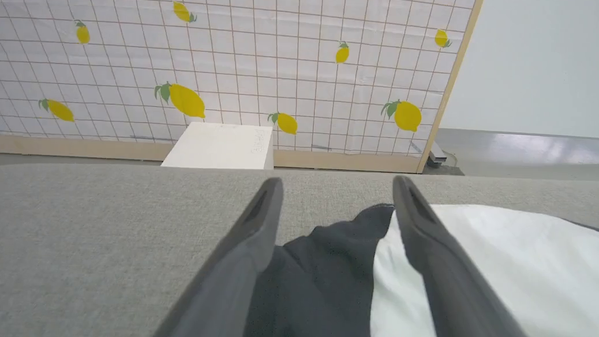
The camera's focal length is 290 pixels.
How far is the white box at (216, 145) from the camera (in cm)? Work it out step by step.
Physical span ≈ 23.7 cm
Endpoints: (175, 144), (272, 147)
Span in the image = √((272 − 175)² + (147 − 144)²) = 97 px
Distance = focal length × physical span ÷ span in the image = 290 × 23.7 ÷ 97 = 70.9 cm
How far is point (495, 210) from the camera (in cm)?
23.2
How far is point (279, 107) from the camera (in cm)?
76.7
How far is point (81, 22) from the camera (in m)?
0.61
